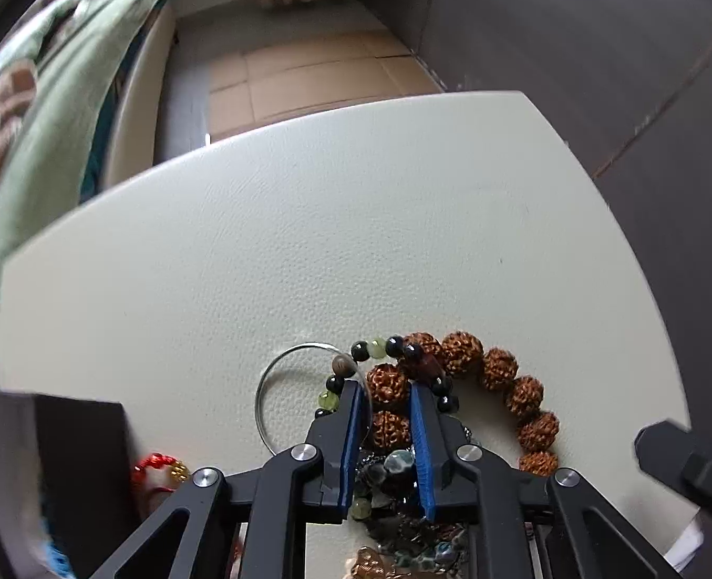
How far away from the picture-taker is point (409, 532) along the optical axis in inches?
3.92

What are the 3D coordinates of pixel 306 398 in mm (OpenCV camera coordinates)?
(-21, 44, 125)

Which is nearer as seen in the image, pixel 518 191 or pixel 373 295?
pixel 373 295

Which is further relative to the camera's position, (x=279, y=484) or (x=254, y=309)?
(x=254, y=309)

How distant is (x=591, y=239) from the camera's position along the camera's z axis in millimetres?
153

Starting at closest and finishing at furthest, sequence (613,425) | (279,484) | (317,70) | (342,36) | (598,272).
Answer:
(279,484) < (613,425) < (598,272) < (317,70) < (342,36)

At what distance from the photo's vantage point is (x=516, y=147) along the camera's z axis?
0.173m

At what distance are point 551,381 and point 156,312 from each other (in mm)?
190

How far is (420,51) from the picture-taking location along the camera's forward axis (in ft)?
2.778

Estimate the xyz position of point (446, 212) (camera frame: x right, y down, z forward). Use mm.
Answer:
(45, -39, 155)

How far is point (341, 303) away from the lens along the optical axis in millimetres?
138

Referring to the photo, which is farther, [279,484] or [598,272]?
[598,272]

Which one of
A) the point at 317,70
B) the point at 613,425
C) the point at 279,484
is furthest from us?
the point at 317,70

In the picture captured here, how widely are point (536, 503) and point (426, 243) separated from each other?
11.9 centimetres

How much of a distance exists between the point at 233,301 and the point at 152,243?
0.061 meters

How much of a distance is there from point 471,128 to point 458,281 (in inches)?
4.18

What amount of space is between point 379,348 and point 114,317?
0.134 metres

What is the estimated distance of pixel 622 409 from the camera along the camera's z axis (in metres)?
0.121

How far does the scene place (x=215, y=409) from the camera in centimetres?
12.1

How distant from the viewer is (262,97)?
790mm

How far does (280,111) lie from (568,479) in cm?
92.5

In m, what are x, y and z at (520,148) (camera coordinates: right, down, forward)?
(0.102, -0.092, 0.172)

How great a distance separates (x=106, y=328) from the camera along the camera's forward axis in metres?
0.129
